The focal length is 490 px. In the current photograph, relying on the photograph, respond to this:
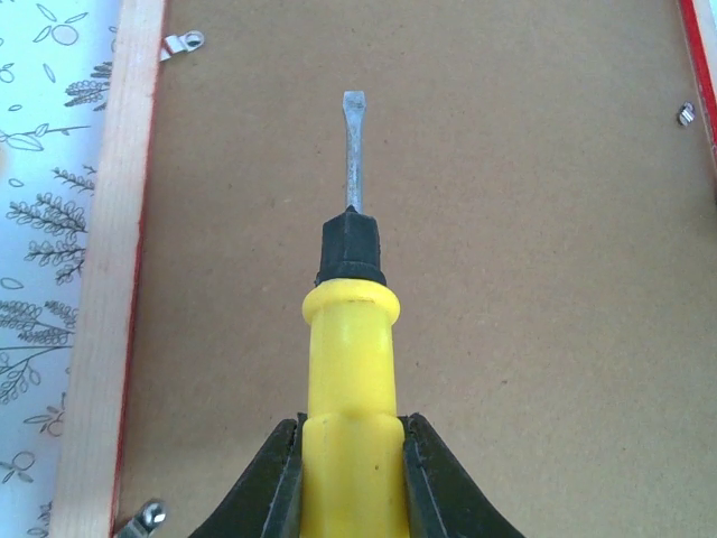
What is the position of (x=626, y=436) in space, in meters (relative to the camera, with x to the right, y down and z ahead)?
(0.119, 0.074, 0.217)

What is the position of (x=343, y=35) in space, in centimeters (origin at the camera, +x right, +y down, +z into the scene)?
(-0.7, -10.6, 21.8)

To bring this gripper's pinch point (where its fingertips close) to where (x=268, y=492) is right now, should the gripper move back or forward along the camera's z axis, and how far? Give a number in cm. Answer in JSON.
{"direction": "back", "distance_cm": 3.2}

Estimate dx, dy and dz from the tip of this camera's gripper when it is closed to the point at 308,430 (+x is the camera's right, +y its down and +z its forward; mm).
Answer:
(-7, -8, -18)

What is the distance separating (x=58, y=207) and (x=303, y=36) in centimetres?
12.2

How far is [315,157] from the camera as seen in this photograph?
0.649 feet

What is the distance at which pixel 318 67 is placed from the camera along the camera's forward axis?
0.209m

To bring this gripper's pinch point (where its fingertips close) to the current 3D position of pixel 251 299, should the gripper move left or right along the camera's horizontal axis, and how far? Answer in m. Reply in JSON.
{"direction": "left", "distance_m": 0.038}

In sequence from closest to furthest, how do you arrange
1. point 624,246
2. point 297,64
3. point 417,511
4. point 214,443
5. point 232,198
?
point 417,511
point 214,443
point 232,198
point 297,64
point 624,246

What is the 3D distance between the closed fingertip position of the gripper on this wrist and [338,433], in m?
0.019

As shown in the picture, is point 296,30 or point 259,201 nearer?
point 259,201

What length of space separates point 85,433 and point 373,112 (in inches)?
6.48

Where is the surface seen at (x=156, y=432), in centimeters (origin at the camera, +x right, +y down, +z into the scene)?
(-6.5, 5.3, 15.4)

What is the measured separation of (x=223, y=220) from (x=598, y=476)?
0.187m

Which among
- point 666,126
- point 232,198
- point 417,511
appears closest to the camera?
point 417,511

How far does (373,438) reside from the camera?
0.244ft

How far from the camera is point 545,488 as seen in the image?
0.645 feet

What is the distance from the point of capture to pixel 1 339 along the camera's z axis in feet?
0.508

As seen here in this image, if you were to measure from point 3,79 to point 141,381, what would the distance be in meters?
0.126

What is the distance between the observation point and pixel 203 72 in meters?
0.190

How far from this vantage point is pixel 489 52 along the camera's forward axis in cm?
24.7

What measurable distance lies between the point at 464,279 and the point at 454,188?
0.042 m

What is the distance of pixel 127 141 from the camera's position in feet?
0.571

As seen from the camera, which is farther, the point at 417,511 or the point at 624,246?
the point at 624,246

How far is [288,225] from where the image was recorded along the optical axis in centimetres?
18.7

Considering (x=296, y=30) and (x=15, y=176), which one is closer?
(x=15, y=176)

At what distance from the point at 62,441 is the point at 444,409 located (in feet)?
0.433
